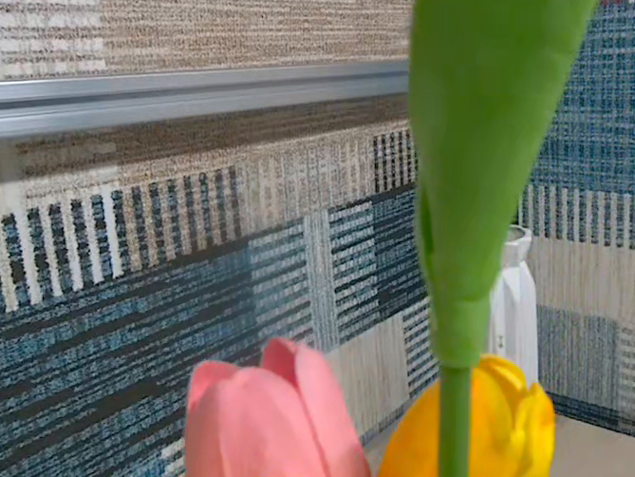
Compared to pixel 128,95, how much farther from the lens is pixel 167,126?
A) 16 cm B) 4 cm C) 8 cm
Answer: C
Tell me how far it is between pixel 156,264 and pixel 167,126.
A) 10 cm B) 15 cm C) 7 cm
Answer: A
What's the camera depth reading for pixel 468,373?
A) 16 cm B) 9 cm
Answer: B
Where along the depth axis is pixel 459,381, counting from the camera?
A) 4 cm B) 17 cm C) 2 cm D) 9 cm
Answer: D
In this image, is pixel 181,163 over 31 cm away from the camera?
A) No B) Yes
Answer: B
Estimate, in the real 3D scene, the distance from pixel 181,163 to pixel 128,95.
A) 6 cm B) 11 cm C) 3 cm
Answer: B
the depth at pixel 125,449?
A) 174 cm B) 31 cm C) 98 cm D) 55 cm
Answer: D
